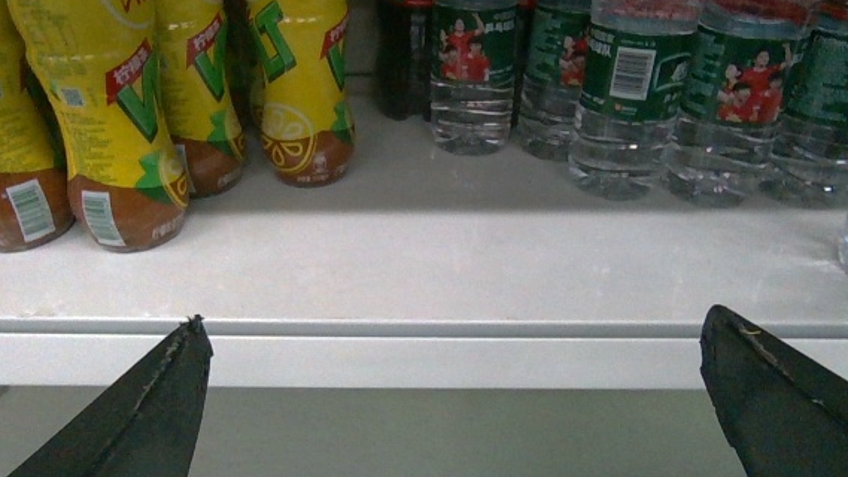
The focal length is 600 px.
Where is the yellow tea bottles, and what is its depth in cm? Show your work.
Position in the image: (103, 79)
Opposite edges: (33, 72), (155, 34)
Apparent size = √((155 − 33)² + (72 − 34)²) = 128 px
Actual size ≈ 6.4 cm
Depth = focal length × actual size / apparent size = 600 × 6.4 / 128 = 30.0 cm
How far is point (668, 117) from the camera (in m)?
0.388
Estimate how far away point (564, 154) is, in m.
0.464
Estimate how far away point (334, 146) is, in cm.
42.0
